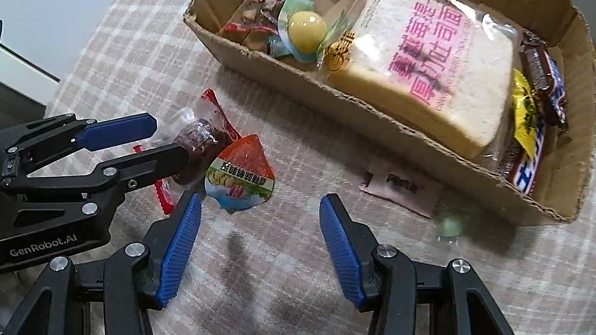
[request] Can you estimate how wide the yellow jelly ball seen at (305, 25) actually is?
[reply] That'd be about 24 mm.
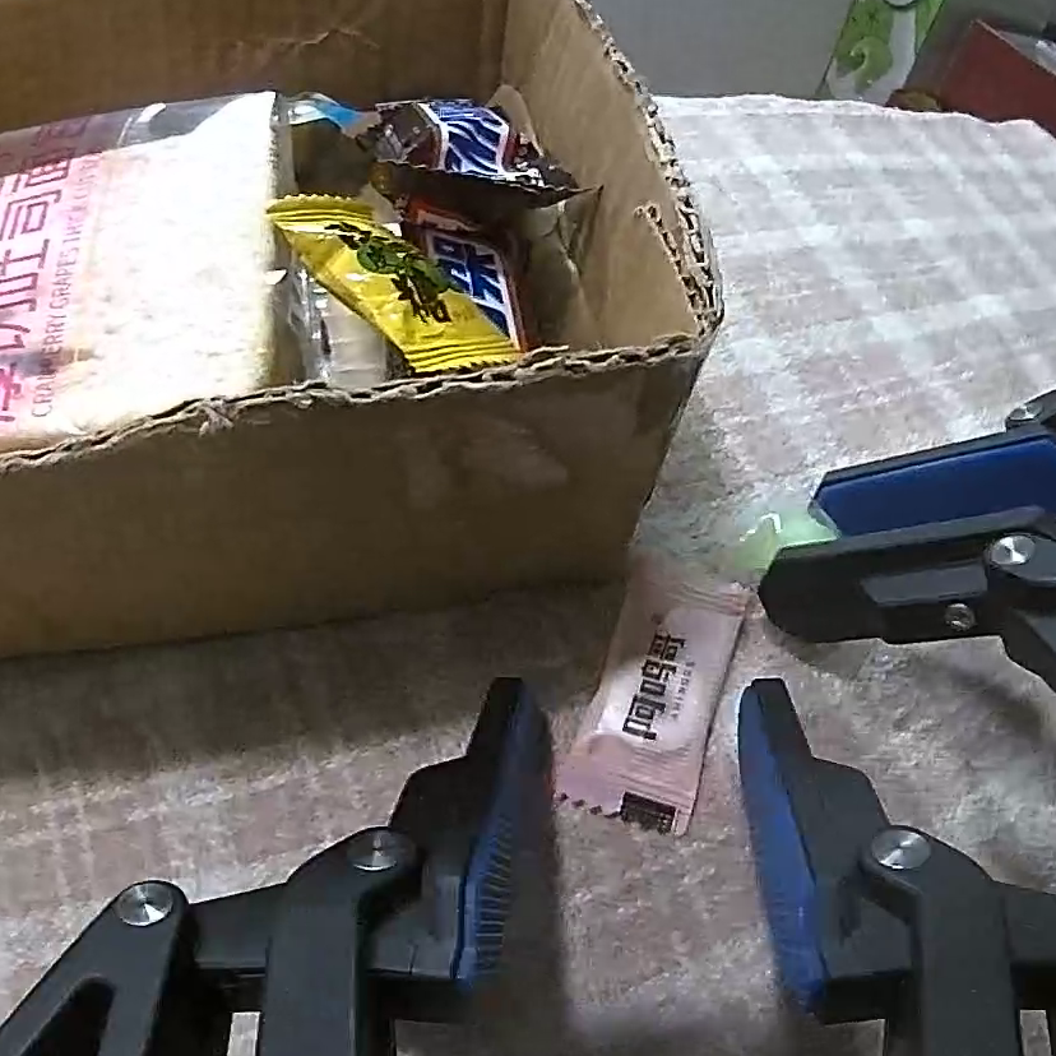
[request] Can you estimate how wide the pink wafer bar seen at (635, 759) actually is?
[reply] That'd be about 21 mm.
